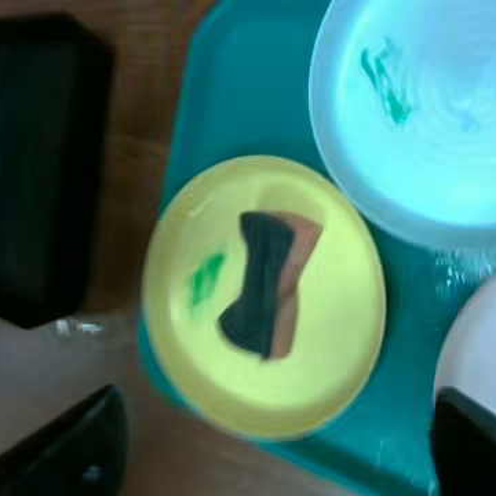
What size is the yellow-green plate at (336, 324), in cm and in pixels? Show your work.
Actual size ≈ 19.2 cm
Edge pixels: (263, 156), (263, 438)
Apparent size = 438 − 156 = 282 px
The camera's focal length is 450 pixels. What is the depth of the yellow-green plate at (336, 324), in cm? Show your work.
Depth = focal length × actual size / apparent size = 450 × 19.2 / 282 = 30.6 cm
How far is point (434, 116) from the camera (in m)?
0.26
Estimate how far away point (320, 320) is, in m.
0.30
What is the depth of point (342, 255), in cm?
29.0
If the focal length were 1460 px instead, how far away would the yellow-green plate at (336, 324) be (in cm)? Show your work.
Depth = focal length × actual size / apparent size = 1460 × 19.2 / 282 = 99.4 cm
